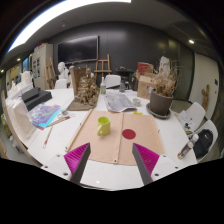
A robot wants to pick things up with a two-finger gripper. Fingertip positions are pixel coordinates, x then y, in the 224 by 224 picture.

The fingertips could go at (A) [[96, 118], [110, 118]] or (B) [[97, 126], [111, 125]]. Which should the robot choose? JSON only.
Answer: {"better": "B", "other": "slips"}

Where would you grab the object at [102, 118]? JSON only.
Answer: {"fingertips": [[96, 125], [111, 125]]}

